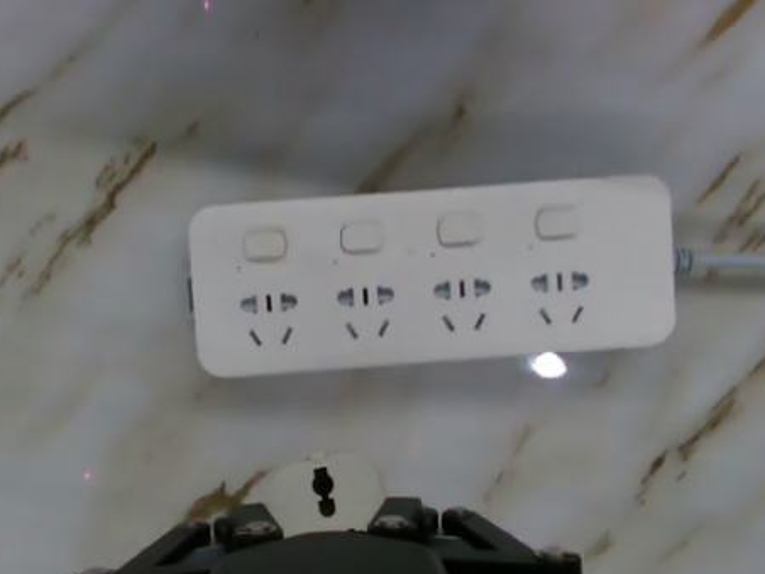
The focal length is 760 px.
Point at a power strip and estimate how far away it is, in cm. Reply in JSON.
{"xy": [517, 270], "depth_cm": 32.9}
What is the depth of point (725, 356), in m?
0.361
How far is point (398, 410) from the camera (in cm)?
36.1
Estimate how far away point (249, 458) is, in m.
0.362
